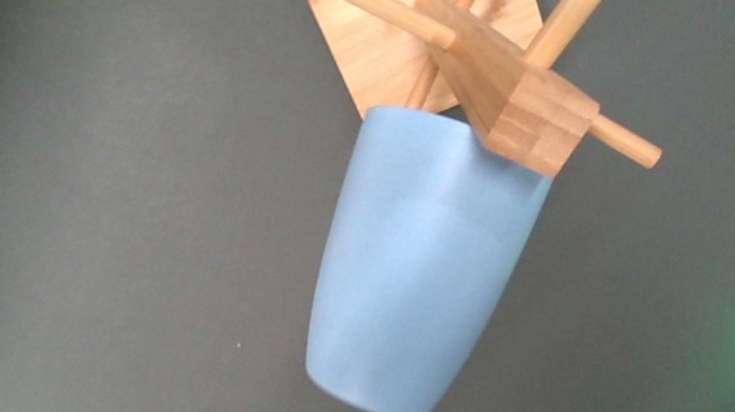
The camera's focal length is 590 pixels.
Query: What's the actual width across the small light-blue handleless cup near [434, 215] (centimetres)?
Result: 7.1cm
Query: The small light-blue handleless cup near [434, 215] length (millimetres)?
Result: 112mm
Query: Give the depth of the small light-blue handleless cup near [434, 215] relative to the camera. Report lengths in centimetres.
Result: 20.5cm
